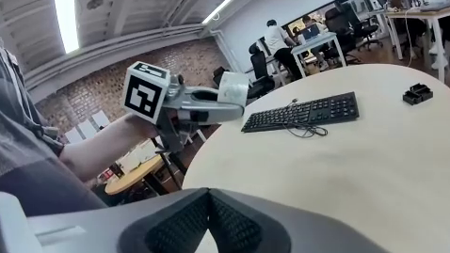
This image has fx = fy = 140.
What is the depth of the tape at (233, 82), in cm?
23.5
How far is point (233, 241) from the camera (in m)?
0.075
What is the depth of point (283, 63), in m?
2.460
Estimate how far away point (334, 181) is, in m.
0.210
